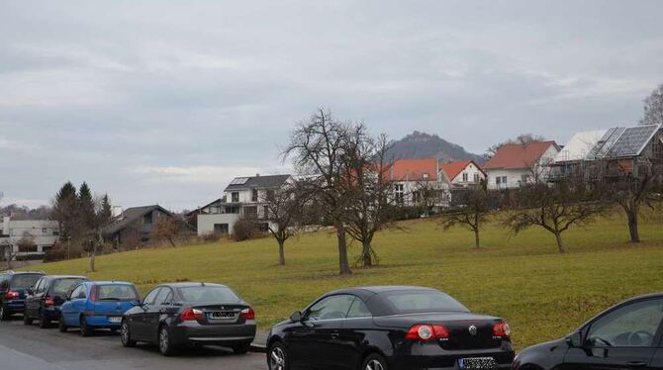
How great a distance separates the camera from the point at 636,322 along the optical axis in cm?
721

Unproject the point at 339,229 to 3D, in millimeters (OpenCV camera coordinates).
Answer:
(403, 2112, 37375)

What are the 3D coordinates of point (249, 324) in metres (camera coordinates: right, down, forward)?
(-1.62, 2.77, 15.42)

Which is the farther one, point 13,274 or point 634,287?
point 13,274

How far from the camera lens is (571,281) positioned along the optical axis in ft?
79.8

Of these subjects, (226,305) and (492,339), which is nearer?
(492,339)

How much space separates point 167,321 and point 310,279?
2144cm

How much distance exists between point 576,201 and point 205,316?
40.3 metres

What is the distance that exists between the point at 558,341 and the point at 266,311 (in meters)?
16.8

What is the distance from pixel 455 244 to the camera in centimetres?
6000

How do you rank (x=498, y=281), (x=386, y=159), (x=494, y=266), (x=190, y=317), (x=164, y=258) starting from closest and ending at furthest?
(x=190, y=317), (x=498, y=281), (x=494, y=266), (x=386, y=159), (x=164, y=258)

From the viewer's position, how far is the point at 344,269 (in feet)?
125

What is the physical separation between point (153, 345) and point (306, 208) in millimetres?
19995

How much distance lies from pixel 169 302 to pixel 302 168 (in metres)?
22.9

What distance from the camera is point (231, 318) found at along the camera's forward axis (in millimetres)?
15312

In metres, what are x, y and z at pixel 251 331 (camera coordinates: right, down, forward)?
(-1.58, 2.91, 15.42)

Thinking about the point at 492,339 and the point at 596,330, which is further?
the point at 492,339

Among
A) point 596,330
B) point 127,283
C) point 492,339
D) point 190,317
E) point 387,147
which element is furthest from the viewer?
point 387,147

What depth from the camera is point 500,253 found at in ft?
159

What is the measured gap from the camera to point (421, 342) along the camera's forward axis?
9.33 metres

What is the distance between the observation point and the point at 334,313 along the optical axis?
11078 mm

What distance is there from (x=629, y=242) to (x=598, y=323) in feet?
142

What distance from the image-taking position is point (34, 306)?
84.0ft
